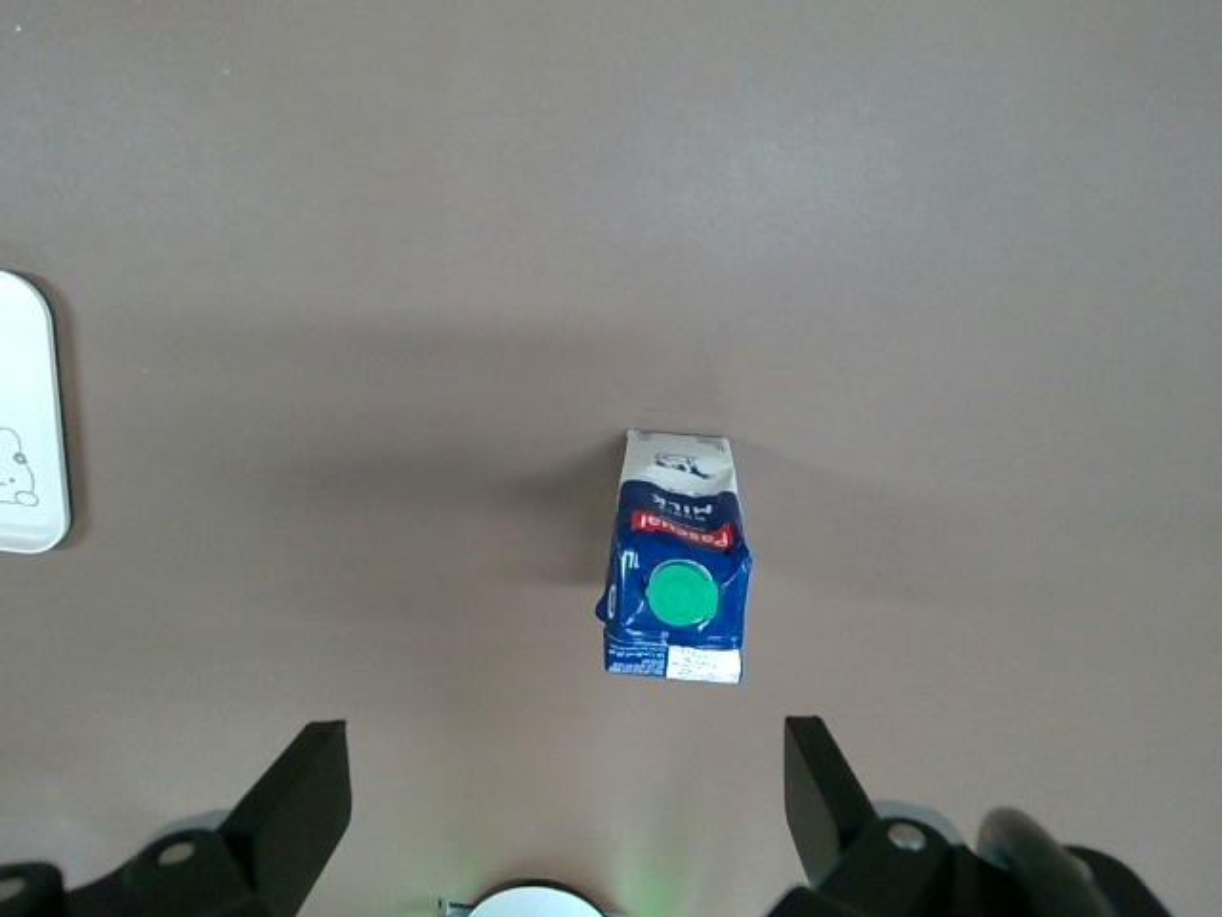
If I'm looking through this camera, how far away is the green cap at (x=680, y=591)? I'd say 14.3 inches.
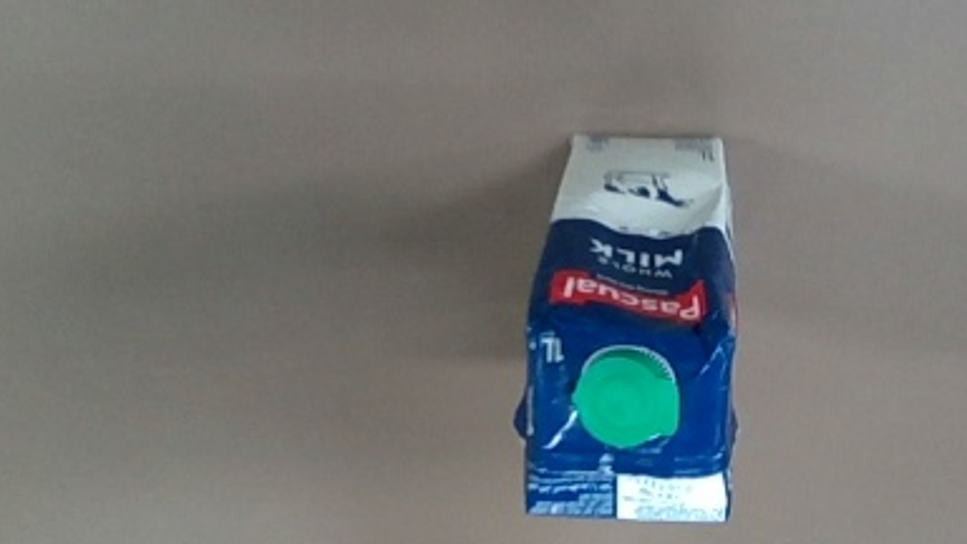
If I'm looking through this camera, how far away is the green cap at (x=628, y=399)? I'd say 12.4 inches.
